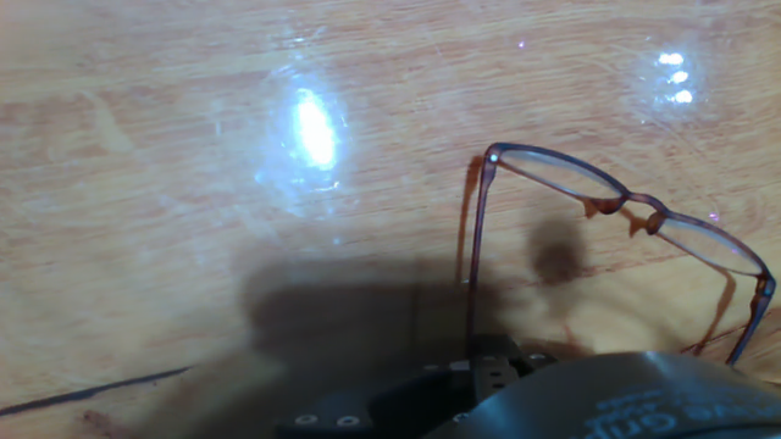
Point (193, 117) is 0.000 m above the work surface.
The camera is 0.213 m above the work surface.
